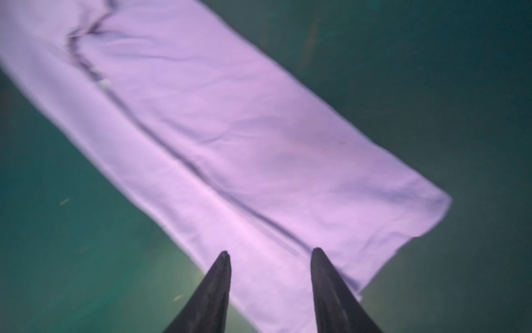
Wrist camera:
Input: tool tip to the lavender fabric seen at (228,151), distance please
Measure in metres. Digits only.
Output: 0.122
